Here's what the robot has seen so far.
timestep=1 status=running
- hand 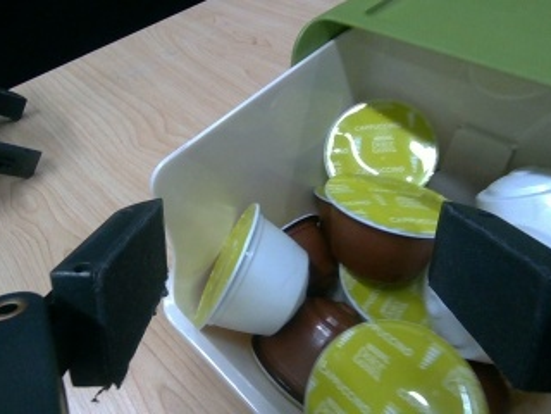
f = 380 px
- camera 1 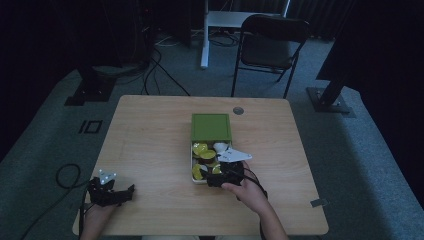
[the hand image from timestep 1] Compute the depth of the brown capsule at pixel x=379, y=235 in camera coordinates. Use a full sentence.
The camera sees the brown capsule at pixel x=379, y=235 at a depth of 132 millimetres.
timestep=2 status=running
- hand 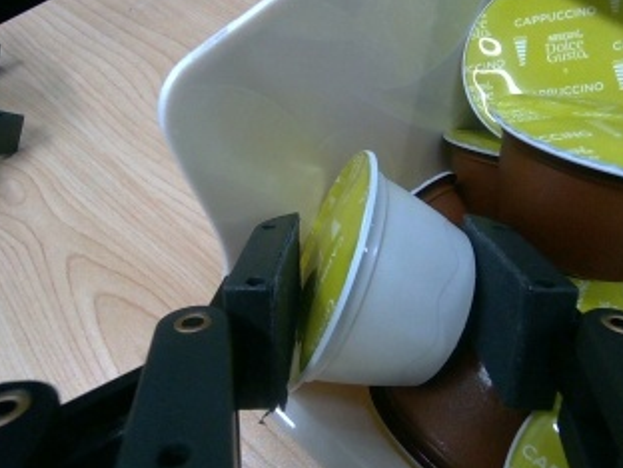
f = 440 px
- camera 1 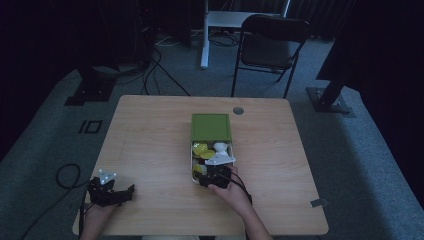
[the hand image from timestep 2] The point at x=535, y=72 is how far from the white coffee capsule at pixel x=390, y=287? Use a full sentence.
In the real scene, the white coffee capsule at pixel x=390, y=287 and the point at x=535, y=72 are separated by 87 millimetres, point to point.
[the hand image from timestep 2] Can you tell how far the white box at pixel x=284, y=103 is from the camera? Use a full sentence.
The distance from the camera to the white box at pixel x=284, y=103 is 89 millimetres.
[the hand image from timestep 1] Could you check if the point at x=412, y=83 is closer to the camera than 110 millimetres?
No
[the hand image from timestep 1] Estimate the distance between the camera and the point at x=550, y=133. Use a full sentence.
Looking through the camera, the point at x=550, y=133 is about 150 millimetres away.
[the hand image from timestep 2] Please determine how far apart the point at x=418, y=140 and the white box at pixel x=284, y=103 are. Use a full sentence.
The segment joining the point at x=418, y=140 and the white box at pixel x=284, y=103 has a length of 60 millimetres.
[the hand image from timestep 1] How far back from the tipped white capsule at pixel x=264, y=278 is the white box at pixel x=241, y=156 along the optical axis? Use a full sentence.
How much farther the white box at pixel x=241, y=156 is than the tipped white capsule at pixel x=264, y=278 from the camera: 23 millimetres.
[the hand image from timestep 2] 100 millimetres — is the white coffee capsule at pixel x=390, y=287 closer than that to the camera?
Yes
